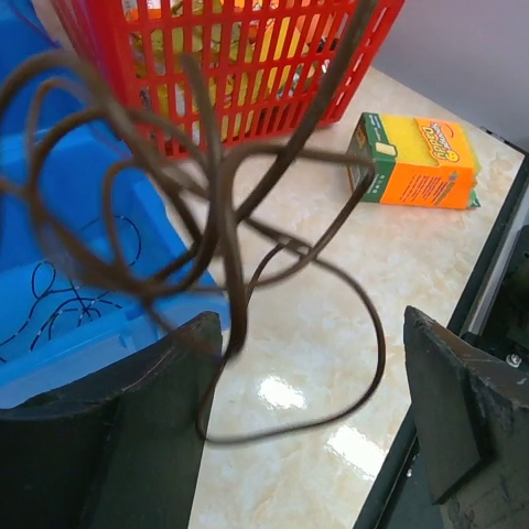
Which horizontal direction in the frame leads the blue bin at pixel [43, 331] to the red basket at pixel [263, 61]? Return JSON.
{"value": "right"}
In the wrist camera image, which vertical direction is the red basket at pixel [263, 61] from the blue bin at pixel [43, 331]? Reply with down or up. Return JSON.
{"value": "up"}
Is it true that advancing the gripper 10 centimeters would make its fingertips undershoot the red basket at pixel [263, 61]? Return JSON.
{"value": true}
